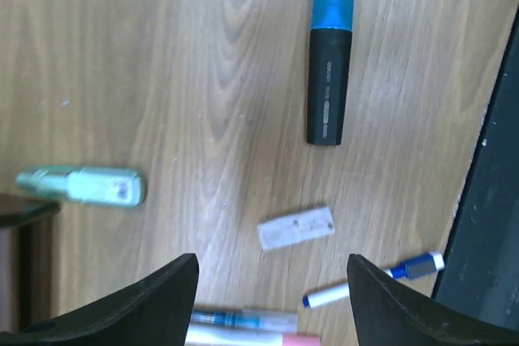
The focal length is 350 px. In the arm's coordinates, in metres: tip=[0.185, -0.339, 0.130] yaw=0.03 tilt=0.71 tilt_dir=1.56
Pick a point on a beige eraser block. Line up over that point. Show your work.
Beige eraser block: at (297, 229)
Where the gripper would land: (273, 221)
Offset right in the picture: about 0.017 m
Offset up in the picture: about -0.006 m
Picture right, in the arm's axes = (cos(yaw), sin(yaw)) = (cos(0.03), sin(0.03)) = (1.000, 0.030)
Picture up, in the arm's axes = (-sin(yaw), cos(yaw)) = (-0.030, 1.000)
Move = offset right * picture right + offset up * picture up = 0.017 * (1.000, 0.030) + (-0.006) * (-0.030, 1.000) = (0.017, -0.005) m
New position = tip + move = (0.185, -0.339) + (0.017, -0.005) = (0.202, -0.344) m
Distance to move = sqrt(0.017^2 + (-0.005)^2) = 0.018 m
Lined up already (within 0.02 m)? 0.018 < 0.02, so yes
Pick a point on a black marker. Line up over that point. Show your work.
Black marker: at (325, 84)
Where the gripper would land: (273, 221)
Offset right in the picture: about 0.036 m
Offset up in the picture: about 0.091 m
Picture right, in the arm's axes = (cos(yaw), sin(yaw)) = (cos(0.03), sin(0.03)) = (1.000, 0.030)
Picture up, in the arm's axes = (-sin(yaw), cos(yaw)) = (-0.030, 1.000)
Move = offset right * picture right + offset up * picture up = 0.036 * (1.000, 0.030) + 0.091 * (-0.030, 1.000) = (0.033, 0.092) m
New position = tip + move = (0.185, -0.339) + (0.033, 0.092) = (0.218, -0.247) m
Distance to move = sqrt(0.033^2 + 0.092^2) = 0.098 m
Lined up already (within 0.02 m)? 0.098 >= 0.02, so no
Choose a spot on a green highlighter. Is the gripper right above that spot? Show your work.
Green highlighter: at (85, 187)
Where the gripper would land: (273, 221)
Offset right in the picture: about -0.128 m
Offset up in the picture: about 0.026 m
Picture right, in the arm's axes = (cos(yaw), sin(yaw)) = (cos(0.03), sin(0.03)) = (1.000, 0.030)
Picture up, in the arm's axes = (-sin(yaw), cos(yaw)) = (-0.030, 1.000)
Move = offset right * picture right + offset up * picture up = -0.128 * (1.000, 0.030) + 0.026 * (-0.030, 1.000) = (-0.129, 0.022) m
New position = tip + move = (0.185, -0.339) + (-0.129, 0.022) = (0.056, -0.317) m
Distance to move = sqrt((-0.129)^2 + 0.022^2) = 0.131 m
Lined up (within 0.02 m)? 0.131 >= 0.02, so no
